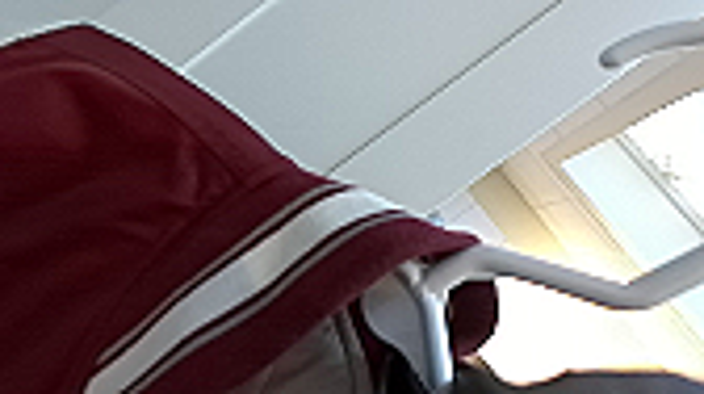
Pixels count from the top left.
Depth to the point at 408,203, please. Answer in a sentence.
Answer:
It's 370 mm away.
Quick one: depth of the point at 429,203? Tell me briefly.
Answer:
Estimated at 370 mm.
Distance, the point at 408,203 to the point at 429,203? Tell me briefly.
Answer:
Roughly 21 mm.
